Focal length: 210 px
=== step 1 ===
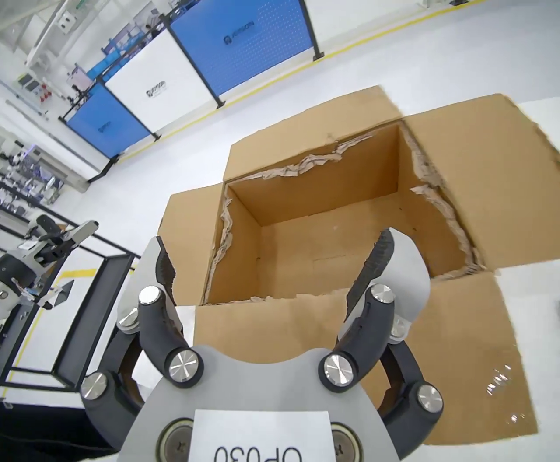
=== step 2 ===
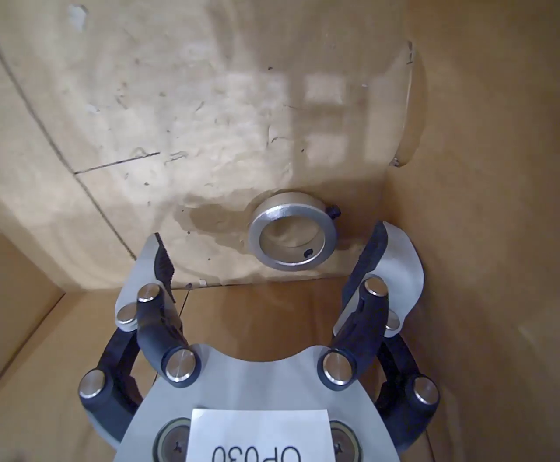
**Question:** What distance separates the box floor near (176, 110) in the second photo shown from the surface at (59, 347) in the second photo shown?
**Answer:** 0.2 m

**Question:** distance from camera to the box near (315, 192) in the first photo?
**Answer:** 0.4 m

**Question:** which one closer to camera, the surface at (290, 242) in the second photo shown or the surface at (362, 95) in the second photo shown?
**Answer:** the surface at (362, 95) in the second photo shown

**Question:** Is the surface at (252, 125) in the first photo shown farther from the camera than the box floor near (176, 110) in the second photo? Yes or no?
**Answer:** yes

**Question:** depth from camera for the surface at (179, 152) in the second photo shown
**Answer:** 0.1 m

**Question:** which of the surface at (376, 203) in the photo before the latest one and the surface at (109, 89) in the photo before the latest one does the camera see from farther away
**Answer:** the surface at (109, 89) in the photo before the latest one

